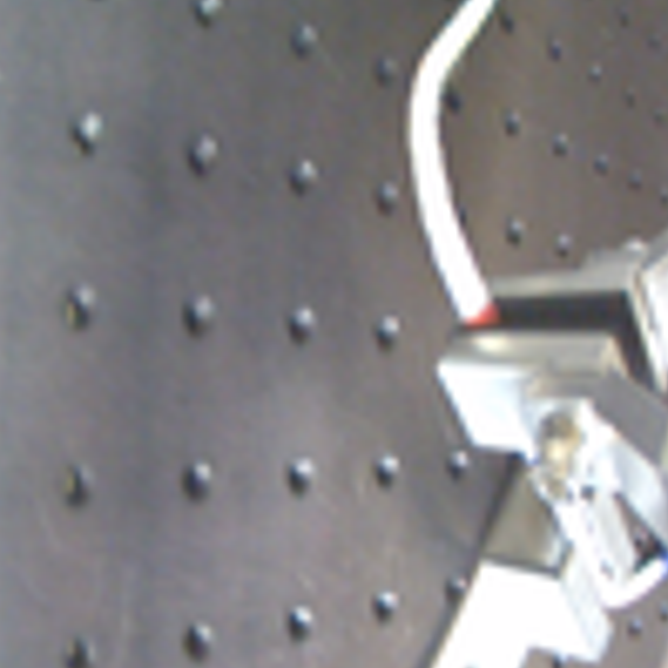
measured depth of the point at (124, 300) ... 0.128 meters.
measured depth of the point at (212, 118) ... 0.141 meters.
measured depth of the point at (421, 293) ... 0.174 meters.
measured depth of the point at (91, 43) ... 0.126 meters.
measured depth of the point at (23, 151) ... 0.118 meters.
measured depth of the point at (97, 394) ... 0.124 meters.
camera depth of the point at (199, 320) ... 0.139 meters.
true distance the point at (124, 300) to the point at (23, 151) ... 0.028 meters.
